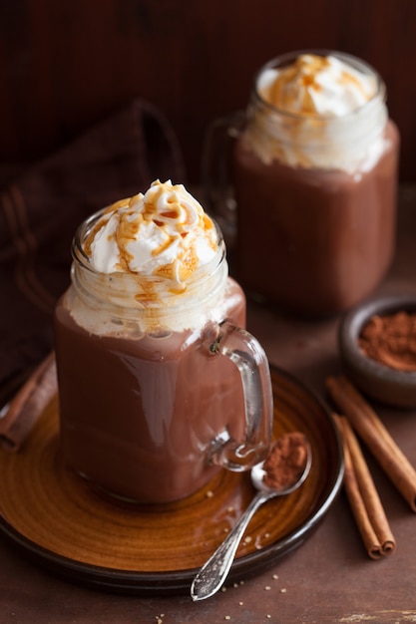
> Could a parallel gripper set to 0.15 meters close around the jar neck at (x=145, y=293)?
yep
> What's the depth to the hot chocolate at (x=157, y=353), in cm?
76
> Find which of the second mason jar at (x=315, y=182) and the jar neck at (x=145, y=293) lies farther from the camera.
second mason jar
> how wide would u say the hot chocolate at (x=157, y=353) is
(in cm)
9
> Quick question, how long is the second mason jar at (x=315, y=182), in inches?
6
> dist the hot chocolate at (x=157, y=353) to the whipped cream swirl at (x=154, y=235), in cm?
5
